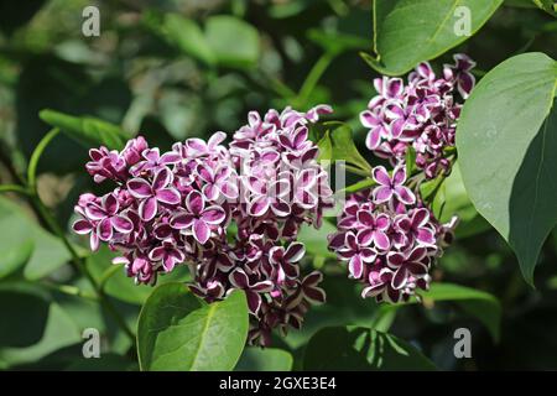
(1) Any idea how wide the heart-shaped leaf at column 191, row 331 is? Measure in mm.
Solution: Approximately 45 millimetres.
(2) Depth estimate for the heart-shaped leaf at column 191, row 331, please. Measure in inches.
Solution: Approximately 25.7 inches.
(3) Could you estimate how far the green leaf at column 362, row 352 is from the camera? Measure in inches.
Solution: Approximately 29.2 inches.
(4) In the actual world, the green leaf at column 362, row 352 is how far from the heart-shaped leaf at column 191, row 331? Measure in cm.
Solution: Approximately 11.9 centimetres.
